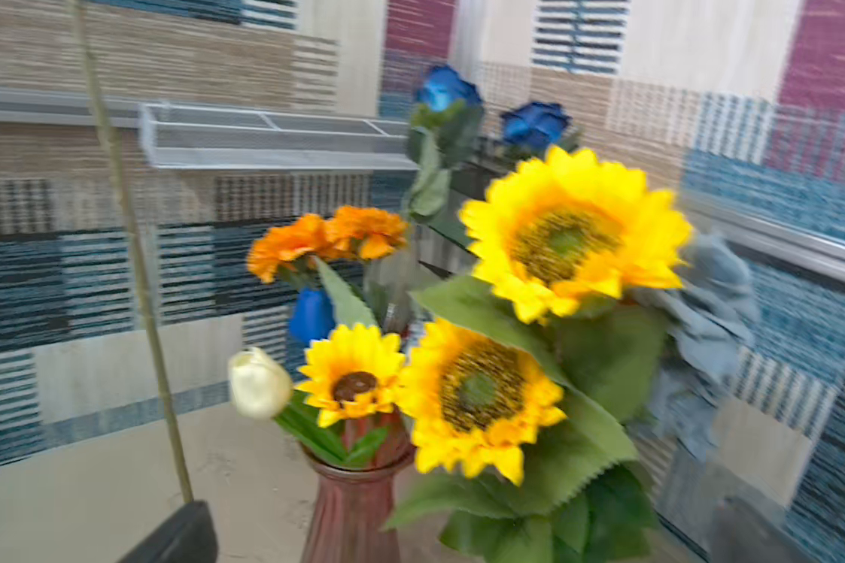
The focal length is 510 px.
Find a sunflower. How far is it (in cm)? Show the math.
Position in the image: (569, 228)
Endpoints: (473, 253), (673, 202)
Apparent size = √((673 - 473)² + (253 - 202)²) = 206 px
Real size ≈ 9.1 cm
Depth = focal length × real size / apparent size = 510 × 9.1 / 206 = 22.5 cm
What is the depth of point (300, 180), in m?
0.794
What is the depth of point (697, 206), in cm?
59.5
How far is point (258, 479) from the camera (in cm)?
63.8
